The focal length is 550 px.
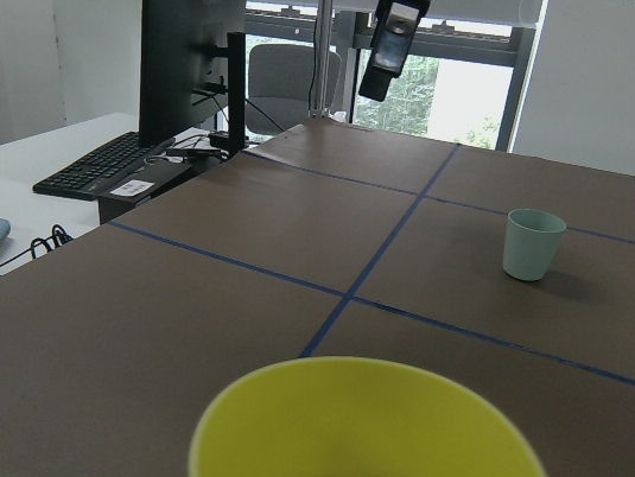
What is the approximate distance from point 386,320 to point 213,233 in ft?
1.019

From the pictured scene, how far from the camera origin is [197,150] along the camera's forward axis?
1.252 m

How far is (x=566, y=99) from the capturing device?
7.247 feet

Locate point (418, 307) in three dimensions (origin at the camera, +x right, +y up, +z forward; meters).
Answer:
(0.128, -0.088, 0.705)

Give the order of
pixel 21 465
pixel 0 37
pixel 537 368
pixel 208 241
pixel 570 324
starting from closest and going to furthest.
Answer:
pixel 21 465 → pixel 537 368 → pixel 570 324 → pixel 208 241 → pixel 0 37

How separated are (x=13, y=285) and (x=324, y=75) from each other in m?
0.935

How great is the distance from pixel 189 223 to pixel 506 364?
19.68 inches

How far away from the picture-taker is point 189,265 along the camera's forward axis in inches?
29.42

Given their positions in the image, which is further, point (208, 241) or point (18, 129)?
point (18, 129)

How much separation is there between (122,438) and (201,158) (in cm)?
84.4

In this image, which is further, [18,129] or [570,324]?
[18,129]

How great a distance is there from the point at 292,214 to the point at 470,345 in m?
0.388

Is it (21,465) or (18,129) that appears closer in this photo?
(21,465)

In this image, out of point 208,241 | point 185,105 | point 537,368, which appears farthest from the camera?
point 185,105

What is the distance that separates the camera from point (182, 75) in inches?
42.42

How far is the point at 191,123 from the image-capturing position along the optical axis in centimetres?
116.5

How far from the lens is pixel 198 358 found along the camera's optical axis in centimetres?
58.1

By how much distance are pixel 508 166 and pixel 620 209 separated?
0.826 feet

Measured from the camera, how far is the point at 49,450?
0.461m

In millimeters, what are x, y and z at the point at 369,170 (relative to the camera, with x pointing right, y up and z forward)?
(109, 142, 1149)

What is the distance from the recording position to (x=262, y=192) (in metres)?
0.993

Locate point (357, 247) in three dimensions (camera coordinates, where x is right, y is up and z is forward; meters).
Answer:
(0.061, -0.013, 0.839)

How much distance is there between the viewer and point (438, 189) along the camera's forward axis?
108.4 cm
